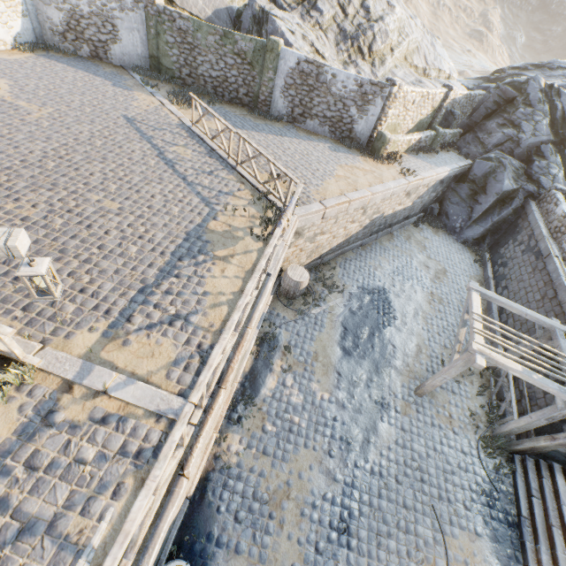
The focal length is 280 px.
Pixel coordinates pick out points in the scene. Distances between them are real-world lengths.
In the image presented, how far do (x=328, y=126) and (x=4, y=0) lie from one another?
15.8 m

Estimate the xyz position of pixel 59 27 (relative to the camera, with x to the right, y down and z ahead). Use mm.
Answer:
(-11349, -12967, 14383)

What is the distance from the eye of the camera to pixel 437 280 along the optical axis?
14570mm

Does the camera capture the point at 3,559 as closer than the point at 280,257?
Yes

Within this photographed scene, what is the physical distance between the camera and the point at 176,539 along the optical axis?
614 cm

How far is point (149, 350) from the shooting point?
17.8 ft

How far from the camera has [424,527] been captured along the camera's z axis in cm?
732

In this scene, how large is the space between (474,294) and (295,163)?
8597mm

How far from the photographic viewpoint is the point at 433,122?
17.8 m

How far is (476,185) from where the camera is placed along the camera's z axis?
1739 centimetres

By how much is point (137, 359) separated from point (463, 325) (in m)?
9.43

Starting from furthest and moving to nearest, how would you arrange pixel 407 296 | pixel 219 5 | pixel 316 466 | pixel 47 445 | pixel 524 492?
pixel 219 5 > pixel 407 296 > pixel 524 492 > pixel 316 466 > pixel 47 445

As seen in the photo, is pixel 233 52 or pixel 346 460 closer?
pixel 346 460

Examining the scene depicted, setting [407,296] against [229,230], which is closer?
[229,230]

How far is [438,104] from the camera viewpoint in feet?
55.9

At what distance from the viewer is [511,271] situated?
14.2 meters

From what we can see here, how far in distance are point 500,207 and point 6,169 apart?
22441 millimetres

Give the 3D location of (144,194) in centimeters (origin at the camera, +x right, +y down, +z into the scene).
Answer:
(-418, -269, 855)

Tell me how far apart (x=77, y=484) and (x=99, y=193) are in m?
7.21

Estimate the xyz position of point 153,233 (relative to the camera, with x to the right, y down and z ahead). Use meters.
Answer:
(-3.44, -1.30, 7.52)

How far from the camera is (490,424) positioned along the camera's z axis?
967cm

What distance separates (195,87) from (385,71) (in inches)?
485

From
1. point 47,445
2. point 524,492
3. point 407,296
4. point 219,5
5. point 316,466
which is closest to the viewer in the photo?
point 47,445
